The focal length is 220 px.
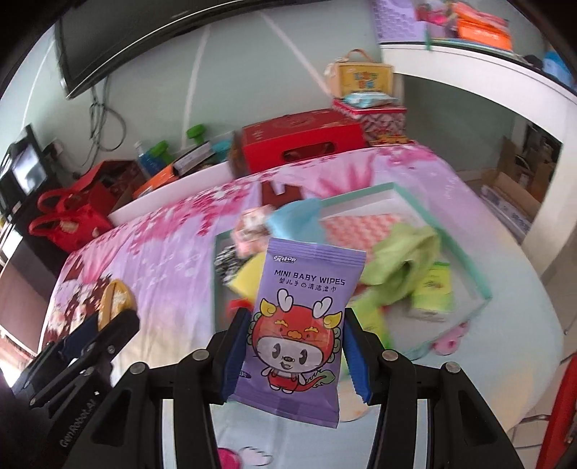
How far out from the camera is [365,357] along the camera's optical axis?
0.249ft

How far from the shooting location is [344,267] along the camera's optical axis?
0.123 metres

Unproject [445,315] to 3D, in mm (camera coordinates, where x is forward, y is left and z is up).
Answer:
(180, -155, -61)

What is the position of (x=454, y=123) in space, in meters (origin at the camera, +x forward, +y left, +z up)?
(0.757, -0.828, 0.672)

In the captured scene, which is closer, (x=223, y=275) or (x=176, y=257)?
(x=223, y=275)

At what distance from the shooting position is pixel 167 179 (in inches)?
18.68

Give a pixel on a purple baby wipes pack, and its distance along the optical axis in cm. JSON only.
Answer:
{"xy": [304, 324], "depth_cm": 10.9}

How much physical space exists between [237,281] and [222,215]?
21.9 centimetres

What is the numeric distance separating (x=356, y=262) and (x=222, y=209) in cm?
35.0

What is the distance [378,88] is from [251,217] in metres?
0.696

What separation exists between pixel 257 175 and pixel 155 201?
0.289 meters

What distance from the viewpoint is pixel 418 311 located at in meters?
0.193

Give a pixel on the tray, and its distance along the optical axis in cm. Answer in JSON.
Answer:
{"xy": [481, 285], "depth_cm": 18.0}

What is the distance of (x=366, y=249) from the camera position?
0.263 metres

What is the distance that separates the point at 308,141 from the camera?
536 mm

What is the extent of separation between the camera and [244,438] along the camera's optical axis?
15.8 cm

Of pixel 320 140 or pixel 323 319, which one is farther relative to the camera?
pixel 320 140

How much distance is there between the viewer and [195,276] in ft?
1.020

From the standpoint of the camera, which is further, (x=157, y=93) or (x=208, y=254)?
(x=157, y=93)

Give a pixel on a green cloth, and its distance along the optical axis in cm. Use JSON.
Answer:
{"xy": [404, 263], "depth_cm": 19.1}
